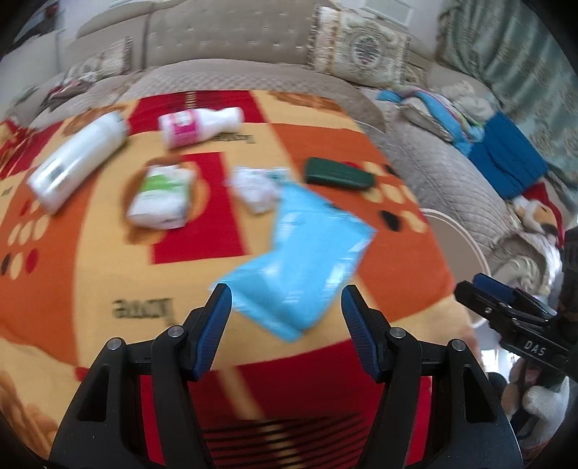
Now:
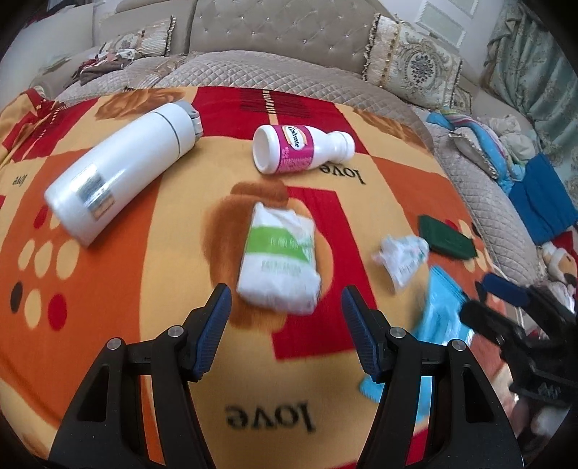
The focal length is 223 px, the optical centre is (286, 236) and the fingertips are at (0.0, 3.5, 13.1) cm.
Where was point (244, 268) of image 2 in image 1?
[134, 202]
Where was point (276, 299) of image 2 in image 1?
[149, 217]
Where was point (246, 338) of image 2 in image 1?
[135, 250]
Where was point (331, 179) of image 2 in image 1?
[223, 144]
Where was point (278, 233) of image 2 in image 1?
[158, 178]
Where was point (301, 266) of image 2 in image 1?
[168, 194]
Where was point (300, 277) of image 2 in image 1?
[165, 201]
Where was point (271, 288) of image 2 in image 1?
[146, 211]
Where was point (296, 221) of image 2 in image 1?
[174, 170]
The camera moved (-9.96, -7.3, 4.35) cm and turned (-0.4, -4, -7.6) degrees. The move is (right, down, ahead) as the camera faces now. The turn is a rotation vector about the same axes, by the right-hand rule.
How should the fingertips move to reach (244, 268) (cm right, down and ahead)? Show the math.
Same point in image 1: (134, 202)
Lens distortion: too large to triangulate
Estimated depth ≈ 14.3 cm
Right of the camera = (x - centre x) · depth / focal length = (244 - 286) · 14.3 / 223 = -2.7 cm
Down from the camera = (y - centre y) · depth / focal length = (268 - 236) · 14.3 / 223 = 2.1 cm
From the fingertips = (right, down, depth) - fingertips = (-2.7, 2.1, 14.3) - (0.0, 3.5, 13.1) = (-2.7, -1.4, 1.2) cm
Between the fingers? no
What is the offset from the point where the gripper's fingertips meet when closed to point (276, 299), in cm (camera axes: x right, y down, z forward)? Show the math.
Same point in image 1: (149, 217)
Lens distortion: too large to triangulate
Estimated depth ≈ 13.7 cm
Right of the camera = (x - centre x) · depth / focal length = (276 - 286) · 13.7 / 223 = -0.6 cm
Down from the camera = (y - centre y) · depth / focal length = (299 - 236) · 13.7 / 223 = 3.9 cm
From the fingertips = (right, down, depth) - fingertips = (-0.6, 3.9, 13.7) - (0.0, 3.5, 13.1) = (-0.6, 0.4, 0.6) cm
Between the fingers? yes
